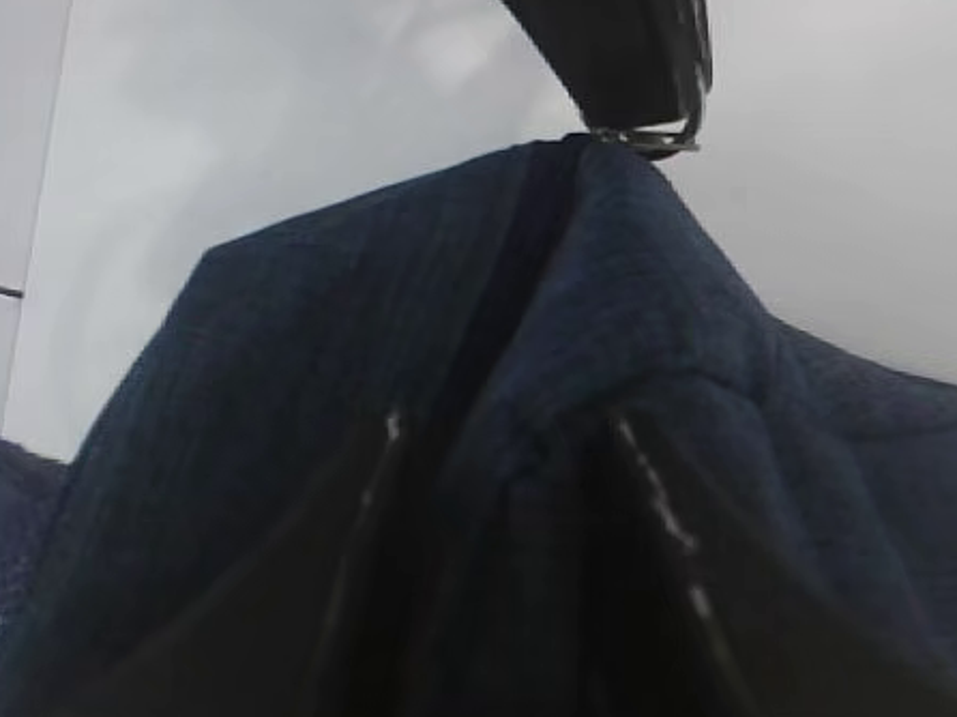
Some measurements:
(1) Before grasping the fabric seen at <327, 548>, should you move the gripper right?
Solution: No
